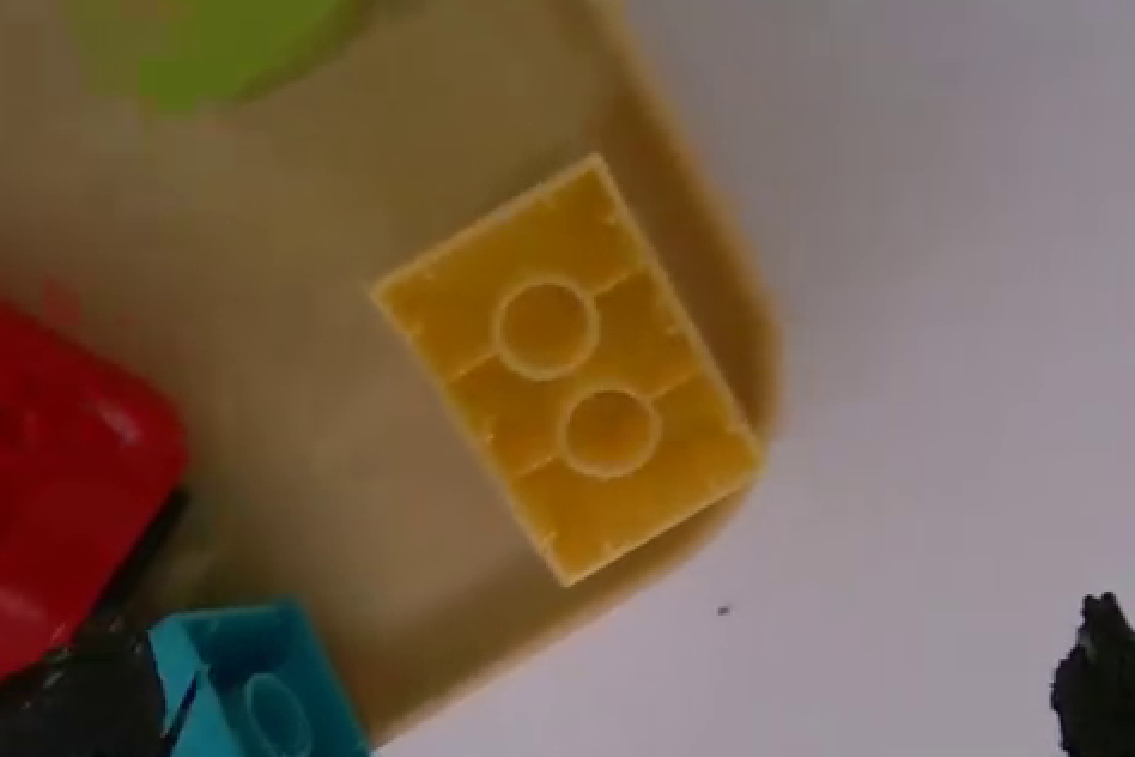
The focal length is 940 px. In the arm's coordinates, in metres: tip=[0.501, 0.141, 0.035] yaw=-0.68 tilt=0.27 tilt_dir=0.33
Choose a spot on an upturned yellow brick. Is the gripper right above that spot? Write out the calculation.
Upturned yellow brick: pixel (573, 382)
Spot straight below the gripper: (568, 537)
Offset right in the picture: about 0.002 m
Offset up in the picture: about 0.021 m
Picture right, in the arm's axes = (cos(yaw), sin(yaw)) = (cos(-0.68), sin(-0.68)) = (0.778, -0.629)
Picture up, in the arm's axes = (-sin(yaw), cos(yaw)) = (0.629, 0.778)
Move = offset right * picture right + offset up * picture up = 0.002 * (0.778, -0.629) + 0.021 * (0.629, 0.778) = (0.015, 0.015) m
New position = tip + move = (0.501, 0.141) + (0.015, 0.015) = (0.516, 0.156) m
Distance to move = sqrt(0.015^2 + 0.015^2) = 0.021 m
Lined up (within 0.02 m)? 0.021 >= 0.02, so no
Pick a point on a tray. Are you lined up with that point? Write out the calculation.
Tray: pixel (595, 15)
Spot straight below the gripper: (568, 537)
Offset right in the picture: about 0.007 m
Offset up in the picture: about 0.069 m
Picture right, in the arm's axes = (cos(yaw), sin(yaw)) = (cos(-0.68), sin(-0.68)) = (0.778, -0.629)
Picture up, in the arm's axes = (-sin(yaw), cos(yaw)) = (0.629, 0.778)
Move = offset right * picture right + offset up * picture up = 0.007 * (0.778, -0.629) + 0.069 * (0.629, 0.778) = (0.049, 0.049) m
New position = tip + move = (0.501, 0.141) + (0.049, 0.049) = (0.550, 0.190) m
Distance to move = sqrt(0.049^2 + 0.049^2) = 0.069 m
Lined up (within 0.02 m)? 0.069 >= 0.02, so no
